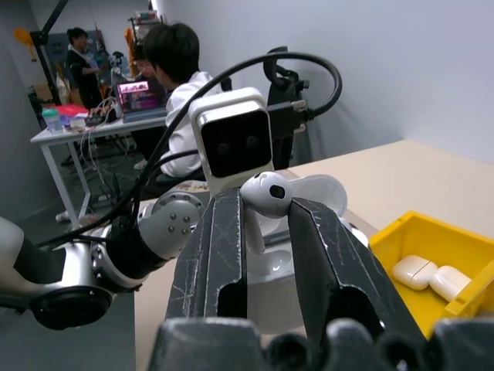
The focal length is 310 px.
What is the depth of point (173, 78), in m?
1.127
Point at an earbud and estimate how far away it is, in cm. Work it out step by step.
Position in the image: (266, 193)
Opposite edges: (243, 185), (291, 201)
Apparent span = sqrt((291 - 243)^2 + (201 - 185)^2) = 51 px
Real span ≈ 1.7 cm
Distance = focal length * real span / apparent span = 310 * 1.7 / 51 = 10.3 cm
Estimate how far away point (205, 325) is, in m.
0.046
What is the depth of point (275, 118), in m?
0.184
